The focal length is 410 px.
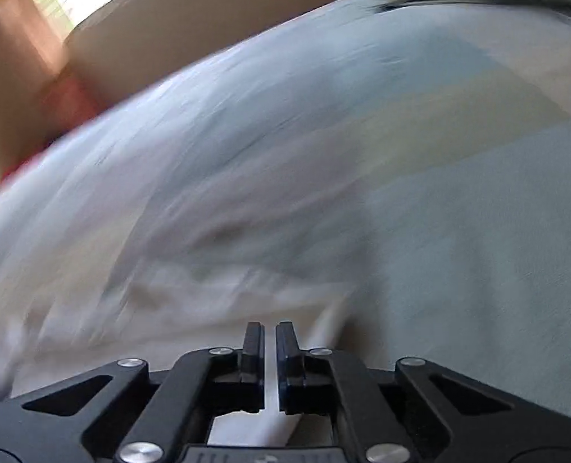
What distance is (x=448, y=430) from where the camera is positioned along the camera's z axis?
0.202 ft

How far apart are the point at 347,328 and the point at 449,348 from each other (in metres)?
0.053

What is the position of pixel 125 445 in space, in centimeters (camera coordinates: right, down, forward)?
(-2.5, 3.4, 5.8)

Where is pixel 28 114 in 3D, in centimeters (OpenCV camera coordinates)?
(-166.8, -77.3, 229.0)

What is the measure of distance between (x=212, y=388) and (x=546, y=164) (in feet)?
0.746

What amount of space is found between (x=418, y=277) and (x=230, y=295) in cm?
10.1

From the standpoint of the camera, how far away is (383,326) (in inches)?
7.45

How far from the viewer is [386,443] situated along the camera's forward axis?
6.0 cm

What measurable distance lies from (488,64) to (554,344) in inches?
11.40

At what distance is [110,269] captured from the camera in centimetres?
34.6

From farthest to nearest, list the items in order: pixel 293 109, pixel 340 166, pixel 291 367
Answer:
pixel 293 109, pixel 340 166, pixel 291 367

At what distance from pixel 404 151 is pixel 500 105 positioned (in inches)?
3.48

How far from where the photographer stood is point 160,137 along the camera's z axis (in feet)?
1.929

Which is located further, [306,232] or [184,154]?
[184,154]

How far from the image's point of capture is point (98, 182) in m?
0.570

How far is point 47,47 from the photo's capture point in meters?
2.050

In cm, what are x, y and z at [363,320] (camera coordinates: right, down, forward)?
(3.8, 4.3, 19.7)

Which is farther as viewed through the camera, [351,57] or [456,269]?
[351,57]

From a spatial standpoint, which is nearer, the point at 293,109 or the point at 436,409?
the point at 436,409

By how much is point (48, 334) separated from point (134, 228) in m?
0.142

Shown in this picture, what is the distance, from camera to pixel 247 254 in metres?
0.276

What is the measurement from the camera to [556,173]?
8.10 inches

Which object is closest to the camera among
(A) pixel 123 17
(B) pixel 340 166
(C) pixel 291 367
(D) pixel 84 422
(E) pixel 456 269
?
(D) pixel 84 422
